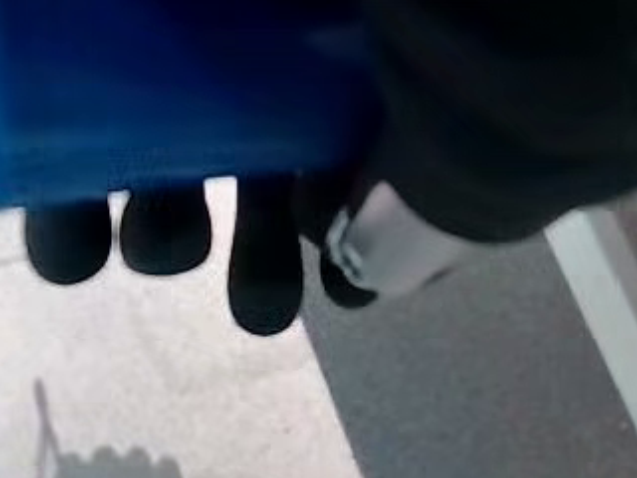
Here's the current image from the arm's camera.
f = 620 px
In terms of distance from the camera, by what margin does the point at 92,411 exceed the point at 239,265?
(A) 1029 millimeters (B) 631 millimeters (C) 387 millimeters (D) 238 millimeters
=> (D)
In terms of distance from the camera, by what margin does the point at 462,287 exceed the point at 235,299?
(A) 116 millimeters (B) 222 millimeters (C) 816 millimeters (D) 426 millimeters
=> (D)
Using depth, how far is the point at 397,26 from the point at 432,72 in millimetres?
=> 6 millimeters
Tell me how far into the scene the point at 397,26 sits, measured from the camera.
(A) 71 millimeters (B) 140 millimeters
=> (A)
